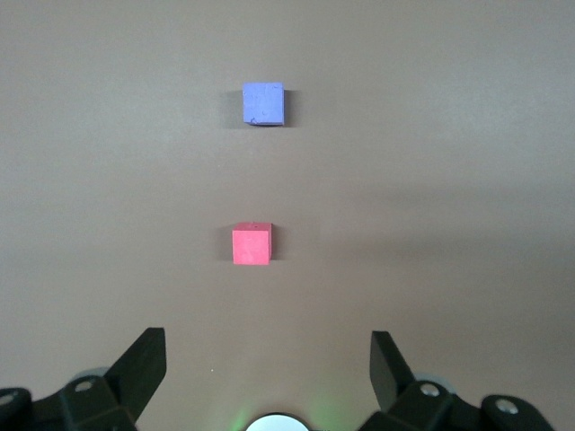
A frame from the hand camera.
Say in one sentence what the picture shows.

A blue cube and a pink cube sit on a plain grey surface in front of a black two-fingered gripper.

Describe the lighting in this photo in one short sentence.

The lighting is soft and fairly dim, with faint shadows beside the objects.

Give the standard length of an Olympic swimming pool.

50 metres

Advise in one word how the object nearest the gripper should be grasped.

Gently

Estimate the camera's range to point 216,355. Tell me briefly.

Point 216,355 sits 27.0 inches from the camera.

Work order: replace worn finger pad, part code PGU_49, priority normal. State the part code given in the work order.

PGU_49

